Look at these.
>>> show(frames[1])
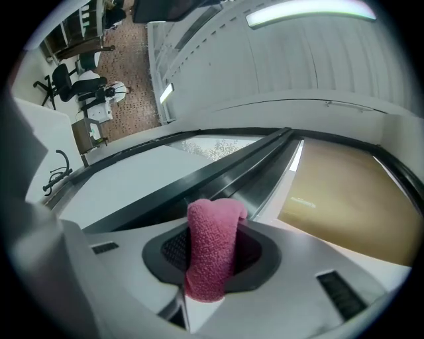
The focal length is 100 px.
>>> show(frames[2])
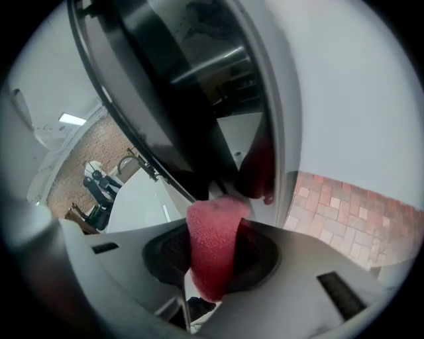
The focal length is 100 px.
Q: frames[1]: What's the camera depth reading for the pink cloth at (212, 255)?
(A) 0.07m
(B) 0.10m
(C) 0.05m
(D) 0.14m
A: A
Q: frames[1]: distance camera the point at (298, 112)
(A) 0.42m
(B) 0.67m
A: B
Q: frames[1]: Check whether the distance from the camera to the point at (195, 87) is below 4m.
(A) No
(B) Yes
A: B
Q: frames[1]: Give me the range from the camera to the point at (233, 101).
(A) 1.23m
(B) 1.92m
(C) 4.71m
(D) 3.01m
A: A
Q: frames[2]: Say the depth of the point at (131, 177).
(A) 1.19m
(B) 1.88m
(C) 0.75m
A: A
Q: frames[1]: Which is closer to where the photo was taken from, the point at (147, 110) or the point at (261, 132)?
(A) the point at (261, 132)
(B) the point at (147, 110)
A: A
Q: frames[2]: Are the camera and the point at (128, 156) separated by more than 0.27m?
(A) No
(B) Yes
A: B
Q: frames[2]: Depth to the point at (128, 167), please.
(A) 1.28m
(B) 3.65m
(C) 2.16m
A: A
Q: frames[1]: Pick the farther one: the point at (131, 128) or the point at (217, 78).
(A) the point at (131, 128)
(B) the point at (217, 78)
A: A
